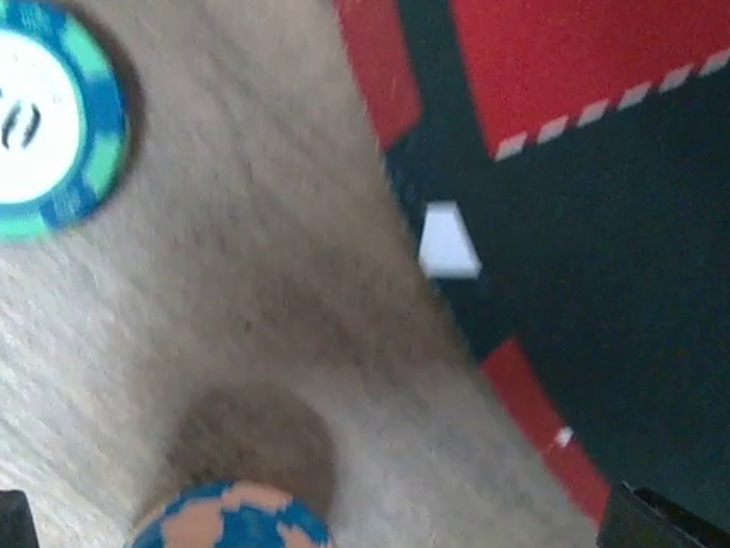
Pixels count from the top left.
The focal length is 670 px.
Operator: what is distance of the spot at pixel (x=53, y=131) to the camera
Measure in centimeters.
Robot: 10.7 cm.
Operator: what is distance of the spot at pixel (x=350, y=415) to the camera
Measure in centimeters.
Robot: 12.7 cm.
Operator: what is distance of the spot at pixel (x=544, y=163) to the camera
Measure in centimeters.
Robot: 12.0 cm.
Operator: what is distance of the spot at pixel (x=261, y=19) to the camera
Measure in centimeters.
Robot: 11.4 cm.
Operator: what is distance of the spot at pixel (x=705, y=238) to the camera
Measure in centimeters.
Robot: 12.5 cm.
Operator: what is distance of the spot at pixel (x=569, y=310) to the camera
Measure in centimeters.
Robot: 12.5 cm.
